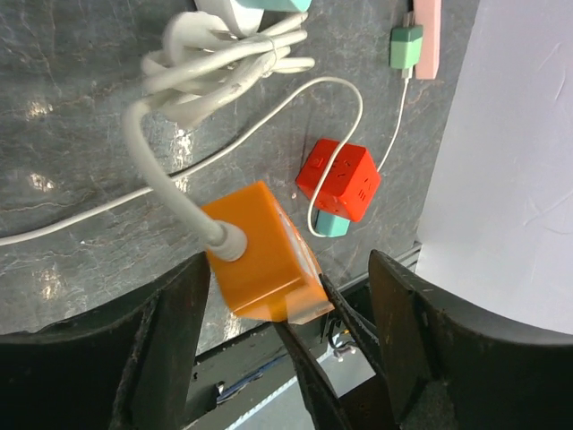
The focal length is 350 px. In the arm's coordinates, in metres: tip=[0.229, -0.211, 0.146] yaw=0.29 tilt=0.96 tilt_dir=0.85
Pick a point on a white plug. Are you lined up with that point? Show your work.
White plug: pixel (242, 20)
Spot straight below the gripper: (127, 190)
Error right in the picture ≈ 0.063 m
Error up in the picture ≈ 0.098 m
Picture right, in the arm's axes = (cos(yaw), sin(yaw)) = (cos(0.29), sin(0.29)) = (0.958, 0.286)
Picture up, in the arm's axes = (-sin(yaw), cos(yaw)) = (-0.286, 0.958)
Move = error right × picture right + error up × picture up = 0.063 × (0.958, 0.286) + 0.098 × (-0.286, 0.958) = (0.032, 0.112) m
Target = tip + move = (0.229, -0.211) + (0.032, 0.112) = (0.261, -0.099) m
Length of the move = √(0.032² + 0.112²) = 0.116 m
Lined up (within 0.02 m)? 0.116 ≥ 0.02, so no
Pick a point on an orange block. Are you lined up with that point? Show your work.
Orange block: pixel (273, 284)
Spot straight below the gripper: (127, 190)
Error right in the picture ≈ -0.019 m, after correcting for the viewing angle (in raw pixels, the point is right of the landing spot)
Error up in the picture ≈ 0.003 m
Picture right, in the arm's axes = (cos(yaw), sin(yaw)) = (cos(0.29), sin(0.29)) = (0.958, 0.286)
Picture up, in the arm's axes = (-sin(yaw), cos(yaw)) = (-0.286, 0.958)
Move = error right × picture right + error up × picture up = -0.019 × (0.958, 0.286) + 0.003 × (-0.286, 0.958) = (-0.019, -0.003) m
Target = tip + move = (0.229, -0.211) + (-0.019, -0.003) = (0.210, -0.214) m
Length of the move = √((-0.019)² + (-0.003)²) = 0.019 m
Lined up (within 0.02 m)? 0.019 < 0.02, so yes
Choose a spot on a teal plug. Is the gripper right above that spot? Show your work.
Teal plug: pixel (333, 226)
Spot straight below the gripper: (127, 190)
Error right in the picture ≈ 0.217 m
Error up in the picture ≈ -0.102 m
Picture right, in the arm's axes = (cos(yaw), sin(yaw)) = (cos(0.29), sin(0.29)) = (0.958, 0.286)
Picture up, in the arm's axes = (-sin(yaw), cos(yaw)) = (-0.286, 0.958)
Move = error right × picture right + error up × picture up = 0.217 × (0.958, 0.286) + (-0.102) × (-0.286, 0.958) = (0.237, -0.036) m
Target = tip + move = (0.229, -0.211) + (0.237, -0.036) = (0.466, -0.247) m
Length of the move = √(0.237² + (-0.036)²) = 0.240 m
Lined up (within 0.02 m)? 0.240 ≥ 0.02, so no
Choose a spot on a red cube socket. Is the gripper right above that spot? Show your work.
Red cube socket: pixel (353, 181)
Spot straight below the gripper: (127, 190)
Error right in the picture ≈ 0.191 m
Error up in the picture ≈ -0.033 m, after correcting for the viewing angle (in raw pixels, the point is above the landing spot)
Picture right, in the arm's axes = (cos(yaw), sin(yaw)) = (cos(0.29), sin(0.29)) = (0.958, 0.286)
Picture up, in the arm's axes = (-sin(yaw), cos(yaw)) = (-0.286, 0.958)
Move = error right × picture right + error up × picture up = 0.191 × (0.958, 0.286) + (-0.033) × (-0.286, 0.958) = (0.192, 0.023) m
Target = tip + move = (0.229, -0.211) + (0.192, 0.023) = (0.421, -0.188) m
Length of the move = √(0.192² + 0.023²) = 0.193 m
Lined up (within 0.02 m)? 0.193 ≥ 0.02, so no
